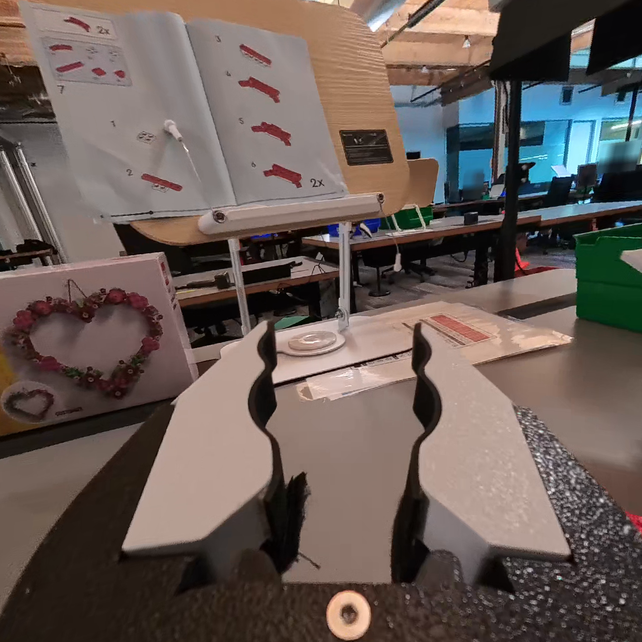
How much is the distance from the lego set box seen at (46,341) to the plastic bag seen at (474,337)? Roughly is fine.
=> Approx. 436 mm
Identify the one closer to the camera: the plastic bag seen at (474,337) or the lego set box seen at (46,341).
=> The lego set box
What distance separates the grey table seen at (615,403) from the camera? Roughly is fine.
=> Approx. 267 mm
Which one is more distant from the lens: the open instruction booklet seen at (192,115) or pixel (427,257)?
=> Pixel (427,257)
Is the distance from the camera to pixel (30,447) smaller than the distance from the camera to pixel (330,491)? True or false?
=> False
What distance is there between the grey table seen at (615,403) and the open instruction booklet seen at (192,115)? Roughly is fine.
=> Approx. 441 mm
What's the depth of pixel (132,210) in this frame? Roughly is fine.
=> Approx. 340 mm
